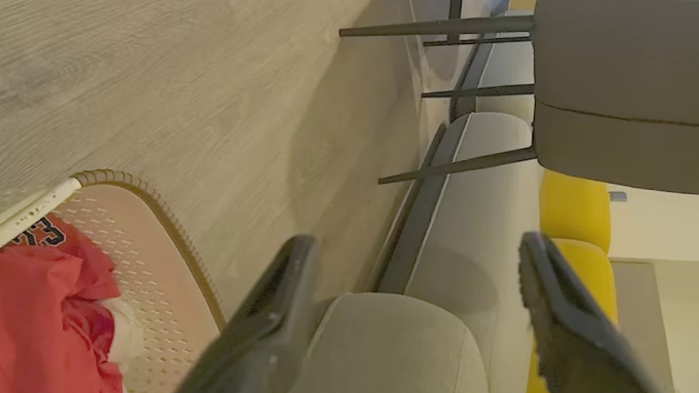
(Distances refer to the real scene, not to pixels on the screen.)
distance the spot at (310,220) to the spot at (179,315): 44.0 cm
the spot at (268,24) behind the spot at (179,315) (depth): 29.7 cm
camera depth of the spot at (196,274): 48.7 cm
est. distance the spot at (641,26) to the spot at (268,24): 64.8 cm
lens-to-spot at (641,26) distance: 81.6 cm
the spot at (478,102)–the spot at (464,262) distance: 87.9 cm
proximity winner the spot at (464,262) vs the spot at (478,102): the spot at (464,262)
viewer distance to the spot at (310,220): 94.6 cm
